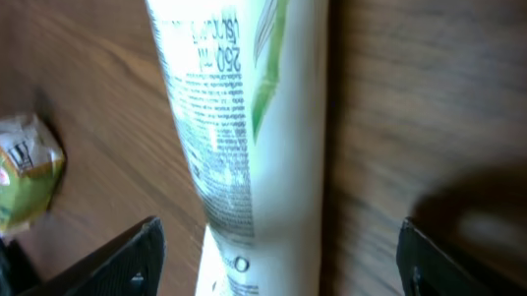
How far forward until the jaws are level with the green packet at (x=25, y=158) in cm?
13.4 centimeters
With respect to the gripper, is the green packet at (x=25, y=158) located on the left or on the right?
Left
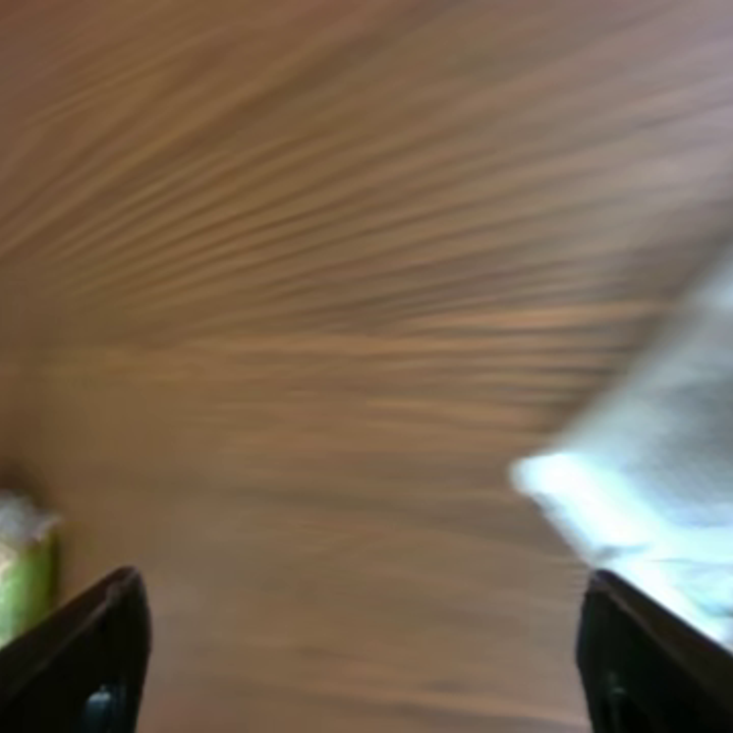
How far forward until the jaws are level with the green packet at (x=11, y=528) in cm?
28.2 centimeters
With respect to the gripper, is the green packet at (x=11, y=528) located on the left or on the right?
Left
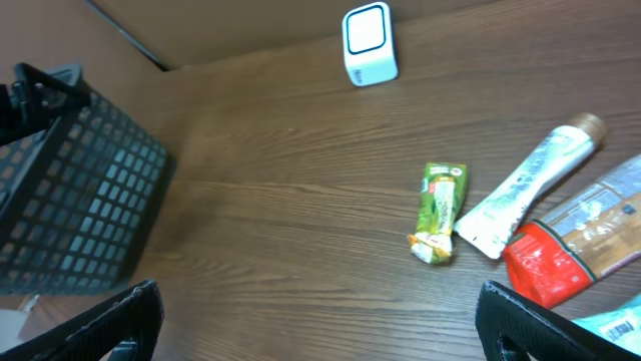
How far forward until the jaws are level with the green packet at (x=444, y=190) in cm?
31.5 centimeters
With respect to the gripper, is the green packet at (x=444, y=190) located on the left or on the right?
Right
